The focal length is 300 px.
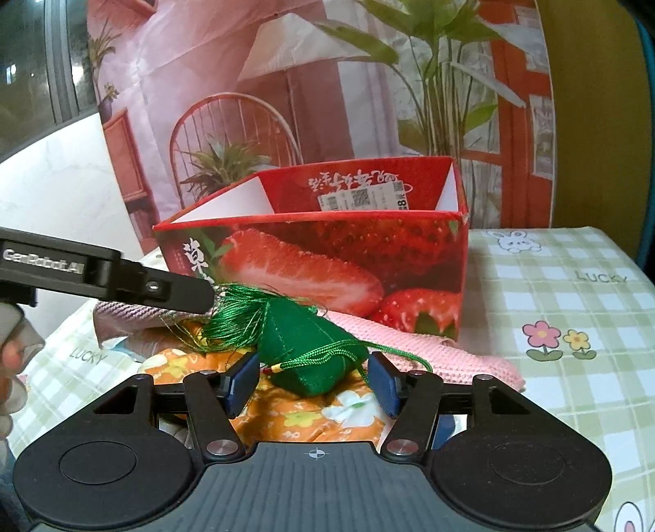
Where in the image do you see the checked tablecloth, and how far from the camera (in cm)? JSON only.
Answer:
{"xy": [572, 287], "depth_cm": 27.1}

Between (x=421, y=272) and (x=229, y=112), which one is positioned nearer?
(x=421, y=272)

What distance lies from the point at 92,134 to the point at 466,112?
1257 millimetres

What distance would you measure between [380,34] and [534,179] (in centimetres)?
37.8

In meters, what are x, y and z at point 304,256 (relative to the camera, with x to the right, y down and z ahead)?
(-0.007, -0.024, 0.247)

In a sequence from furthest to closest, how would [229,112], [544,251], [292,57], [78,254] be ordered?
[229,112]
[292,57]
[544,251]
[78,254]

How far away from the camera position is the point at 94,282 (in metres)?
0.14

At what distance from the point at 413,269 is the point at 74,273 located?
0.22 metres

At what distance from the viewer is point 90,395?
0.26m

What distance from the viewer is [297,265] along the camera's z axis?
25.5 centimetres

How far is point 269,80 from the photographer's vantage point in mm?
530

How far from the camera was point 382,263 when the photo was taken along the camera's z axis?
8.65 inches

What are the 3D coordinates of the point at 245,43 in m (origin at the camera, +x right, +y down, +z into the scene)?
(-0.144, -0.519, 0.493)

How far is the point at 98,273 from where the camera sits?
0.466 feet

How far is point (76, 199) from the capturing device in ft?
2.93

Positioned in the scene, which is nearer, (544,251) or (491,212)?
(544,251)

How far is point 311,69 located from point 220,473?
0.63 metres

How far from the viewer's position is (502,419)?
60mm
